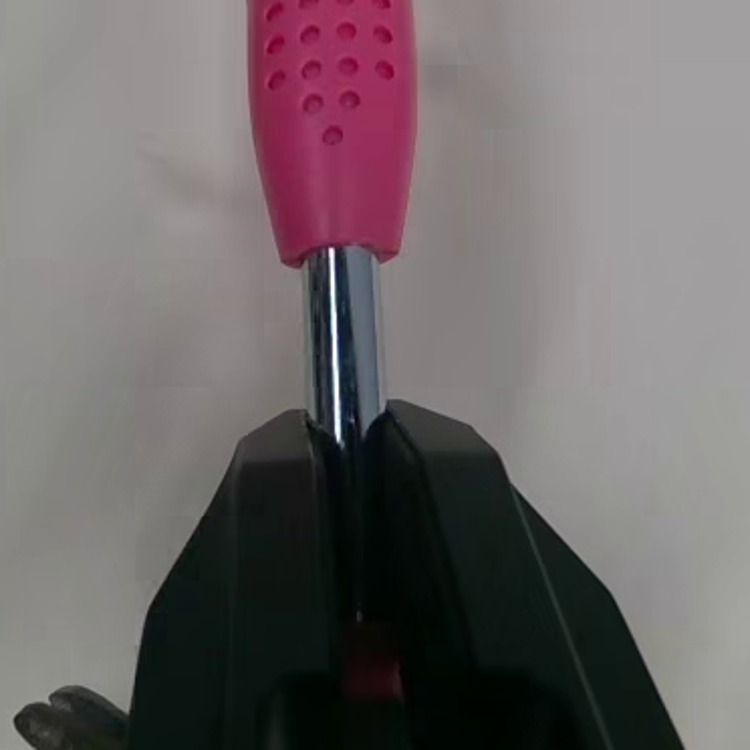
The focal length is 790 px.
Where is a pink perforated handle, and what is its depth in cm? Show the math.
Pixel: (333, 51)
Edge pixels: (250, 67), (413, 66)
Size in pixels = √((413 - 250)² + (67 - 66)²) = 163 px
Actual size ≈ 2.1 cm
Distance from the camera = focal length × actual size / size in pixels = 790 × 2.1 / 163 = 10.2 cm
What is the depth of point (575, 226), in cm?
13.6
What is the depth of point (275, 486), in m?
0.074
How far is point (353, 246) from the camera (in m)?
0.095
